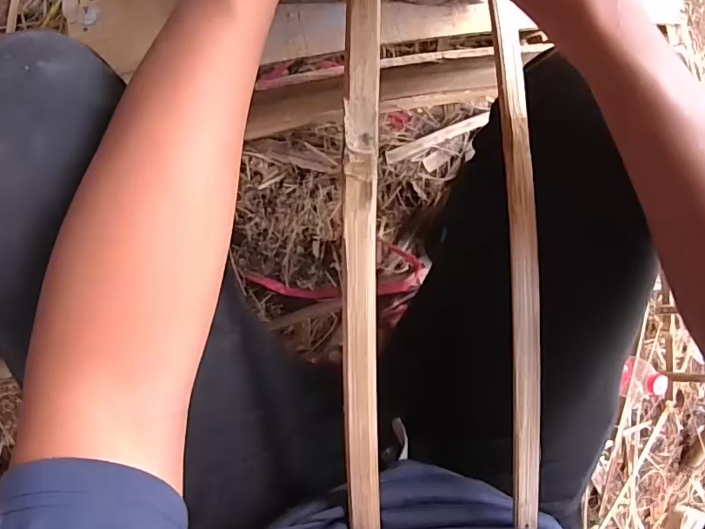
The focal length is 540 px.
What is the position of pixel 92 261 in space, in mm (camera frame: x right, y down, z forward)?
(-105, -2, 199)

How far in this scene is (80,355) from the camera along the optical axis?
190 millimetres

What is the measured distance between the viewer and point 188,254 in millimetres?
232

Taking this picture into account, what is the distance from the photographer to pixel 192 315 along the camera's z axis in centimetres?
23.7

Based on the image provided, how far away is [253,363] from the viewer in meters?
0.358

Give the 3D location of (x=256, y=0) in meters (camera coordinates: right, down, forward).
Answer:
(-0.049, -0.132, 0.241)

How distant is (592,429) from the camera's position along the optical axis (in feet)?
1.184

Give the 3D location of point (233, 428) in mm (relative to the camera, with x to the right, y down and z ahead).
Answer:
(-77, 105, 328)

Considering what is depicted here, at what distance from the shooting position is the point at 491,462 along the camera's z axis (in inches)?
14.78

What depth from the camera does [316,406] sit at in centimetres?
40.3

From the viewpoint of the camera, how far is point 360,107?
291 millimetres

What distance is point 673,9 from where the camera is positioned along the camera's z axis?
0.447 meters
